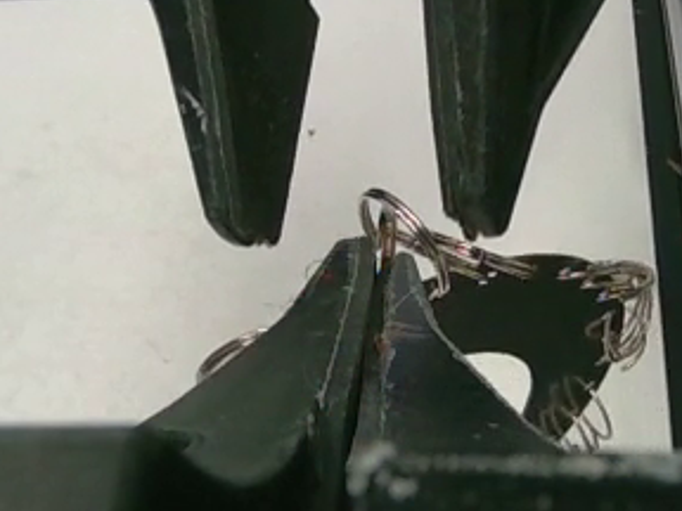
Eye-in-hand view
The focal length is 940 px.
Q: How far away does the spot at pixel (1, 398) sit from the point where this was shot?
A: 581mm.
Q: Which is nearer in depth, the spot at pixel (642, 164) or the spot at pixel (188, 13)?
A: The spot at pixel (188, 13).
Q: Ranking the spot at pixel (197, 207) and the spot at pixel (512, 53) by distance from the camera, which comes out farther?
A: The spot at pixel (197, 207).
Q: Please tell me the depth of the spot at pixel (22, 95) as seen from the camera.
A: 779mm.
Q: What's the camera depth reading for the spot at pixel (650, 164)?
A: 612mm.
